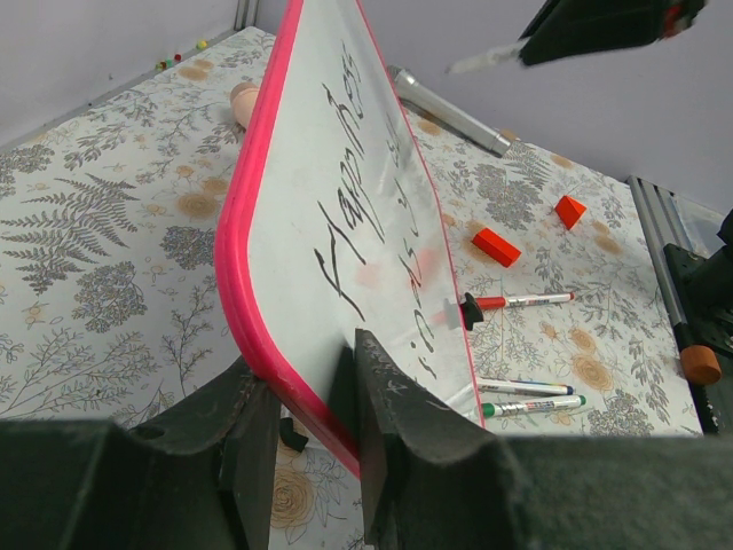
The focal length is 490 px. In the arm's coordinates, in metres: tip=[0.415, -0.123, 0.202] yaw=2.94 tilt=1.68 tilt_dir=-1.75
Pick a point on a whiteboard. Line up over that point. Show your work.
Whiteboard: pixel (332, 246)
Going straight down, the gripper lands at: (315, 342)
Error right in the image: about 0.003 m
Error up in the image: about 0.032 m
Image right, in the arm's axes = (cos(yaw), sin(yaw)) = (cos(2.94), sin(2.94)) = (-0.980, 0.200)
Image up, in the arm's axes = (-sin(yaw), cos(yaw)) = (-0.200, -0.980)
Move = error right * image right + error up * image up = 0.003 * (-0.980, 0.200) + 0.032 * (-0.200, -0.980) = (-0.009, -0.031) m
New position = tip + move = (0.415, -0.123) + (-0.009, -0.031) = (0.406, -0.154) m
Distance to move = sqrt((-0.009)^2 + (-0.031)^2) = 0.032 m
Lined up to begin with (within 0.02 m)? 0.032 >= 0.02, so no
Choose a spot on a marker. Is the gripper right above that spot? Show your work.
Marker: pixel (518, 407)
Going straight down, the gripper lands at: (315, 342)
Error right in the image: about 0.212 m
Error up in the image: about 0.121 m (as if seen from straight overhead; perspective puts the point's pixel below the landing spot)
Image right, in the arm's axes = (cos(yaw), sin(yaw)) = (cos(2.94), sin(2.94)) = (-0.980, 0.200)
Image up, in the arm's axes = (-sin(yaw), cos(yaw)) = (-0.200, -0.980)
Move = error right * image right + error up * image up = 0.212 * (-0.980, 0.200) + 0.121 * (-0.200, -0.980) = (-0.232, -0.076) m
New position = tip + move = (0.415, -0.123) + (-0.232, -0.076) = (0.183, -0.199) m
Distance to move = sqrt((-0.232)^2 + (-0.076)^2) = 0.244 m
Lined up (within 0.02 m)? 0.244 >= 0.02, so no
